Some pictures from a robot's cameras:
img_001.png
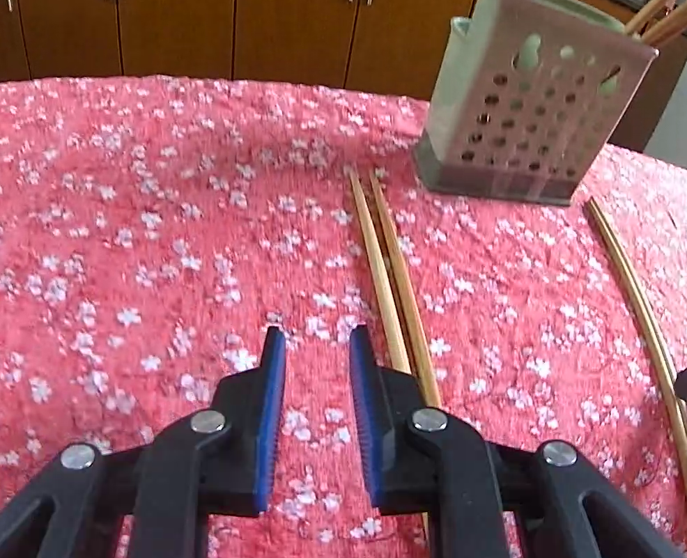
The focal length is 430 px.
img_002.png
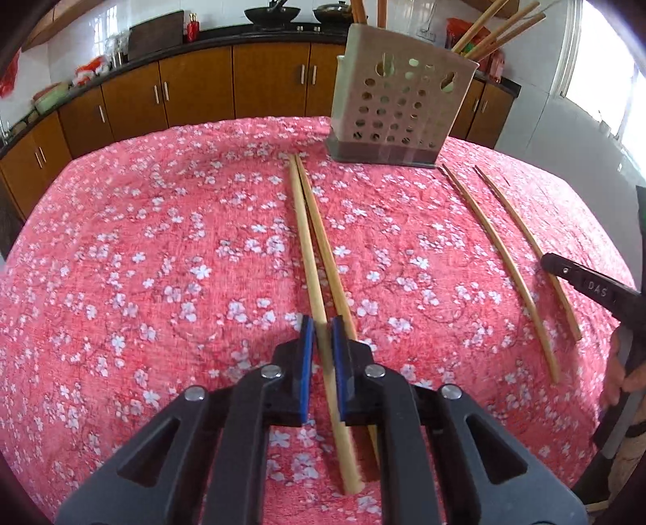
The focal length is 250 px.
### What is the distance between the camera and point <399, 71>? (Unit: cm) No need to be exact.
16 cm.

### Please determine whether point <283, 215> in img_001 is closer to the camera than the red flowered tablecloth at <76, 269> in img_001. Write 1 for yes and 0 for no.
0

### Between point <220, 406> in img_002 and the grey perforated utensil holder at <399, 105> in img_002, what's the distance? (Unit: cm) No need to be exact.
25 cm.

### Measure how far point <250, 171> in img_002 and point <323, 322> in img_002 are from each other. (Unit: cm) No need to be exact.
16 cm.

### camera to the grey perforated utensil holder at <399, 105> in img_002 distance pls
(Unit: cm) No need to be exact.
19 cm.

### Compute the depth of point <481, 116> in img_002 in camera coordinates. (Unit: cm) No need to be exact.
125 cm.

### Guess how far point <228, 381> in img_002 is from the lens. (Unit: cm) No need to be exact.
11 cm.

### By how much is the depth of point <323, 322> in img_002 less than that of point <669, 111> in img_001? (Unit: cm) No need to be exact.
133 cm.

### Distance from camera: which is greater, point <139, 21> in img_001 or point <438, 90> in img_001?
Point <139, 21> in img_001.

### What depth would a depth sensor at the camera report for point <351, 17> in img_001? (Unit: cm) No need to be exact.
113 cm.

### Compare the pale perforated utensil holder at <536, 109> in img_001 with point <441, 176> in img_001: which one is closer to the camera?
The pale perforated utensil holder at <536, 109> in img_001.

